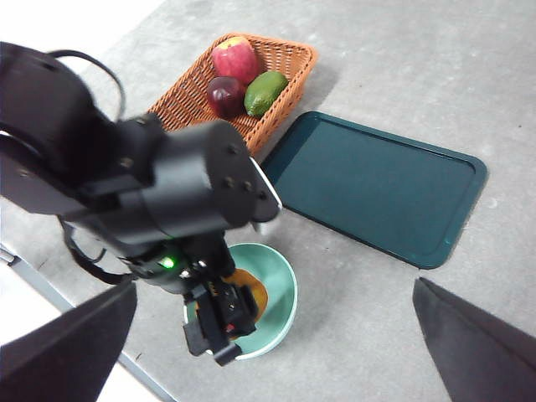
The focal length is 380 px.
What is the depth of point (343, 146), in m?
0.53
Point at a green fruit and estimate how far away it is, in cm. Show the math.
Position in the image: (265, 91)
Edges: (247, 113), (278, 71)
Span in pixels = √((278 - 247)² + (113 - 71)²) = 52 px
Real span ≈ 7.7 cm
Distance from the camera = focal length × real span / span in pixels = 380 × 7.7 / 52 = 56.3 cm
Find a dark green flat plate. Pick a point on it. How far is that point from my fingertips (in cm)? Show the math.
Where the fingertips would meet: pixel (277, 290), depth ≈ 12.3 cm
Dark green flat plate: pixel (376, 188), depth ≈ 47.5 cm
Forward = object depth - fingertip depth = 47.5 - 12.3 = 35.2 cm
Right of the fingertips ≈ 12.7 cm
Down from the fingertips ≈ -4.3 cm
Distance = √(forward² + right² + down²) = √(35.2² + 12.7² + (-4.3)²) = 37.7 cm
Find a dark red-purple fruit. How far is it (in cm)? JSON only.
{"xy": [225, 95], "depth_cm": 55.4}
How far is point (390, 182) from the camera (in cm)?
47.6
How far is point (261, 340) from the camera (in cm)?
38.2
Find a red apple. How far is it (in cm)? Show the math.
Position in the image: (235, 56)
Edges: (216, 75), (254, 51)
Span in pixels = √((254 - 216)² + (75 - 51)²) = 45 px
Real span ≈ 7.1 cm
Distance from the camera = focal length × real span / span in pixels = 380 × 7.1 / 45 = 60.0 cm
